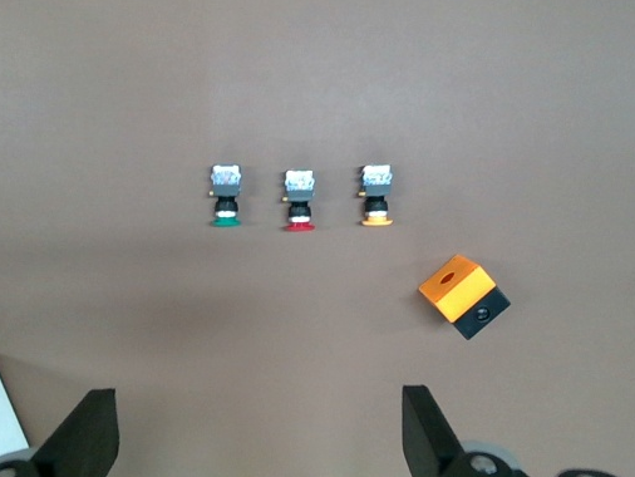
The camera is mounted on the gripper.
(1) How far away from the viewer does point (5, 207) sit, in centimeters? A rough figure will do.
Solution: approximately 61 cm
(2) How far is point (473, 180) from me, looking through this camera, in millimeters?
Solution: approximately 654 mm
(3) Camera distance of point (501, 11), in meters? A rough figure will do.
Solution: approximately 0.62 m
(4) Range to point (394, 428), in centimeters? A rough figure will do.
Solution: approximately 71 cm
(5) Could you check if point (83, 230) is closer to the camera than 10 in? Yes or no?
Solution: no
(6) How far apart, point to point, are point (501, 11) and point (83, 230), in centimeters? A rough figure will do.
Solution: approximately 61 cm
